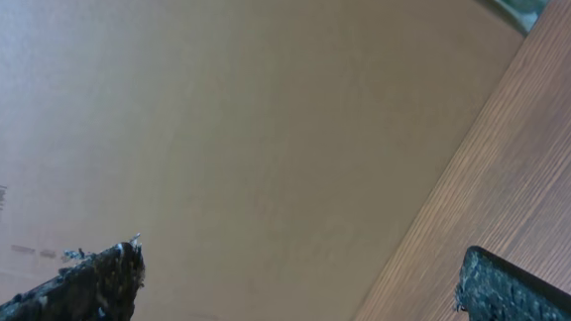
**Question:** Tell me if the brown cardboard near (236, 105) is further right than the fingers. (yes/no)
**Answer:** no

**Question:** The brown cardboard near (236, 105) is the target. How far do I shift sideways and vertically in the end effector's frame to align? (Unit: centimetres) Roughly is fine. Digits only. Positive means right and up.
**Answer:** (-10, -7)

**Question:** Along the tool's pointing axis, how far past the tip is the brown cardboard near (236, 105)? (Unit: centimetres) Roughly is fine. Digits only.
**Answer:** 37

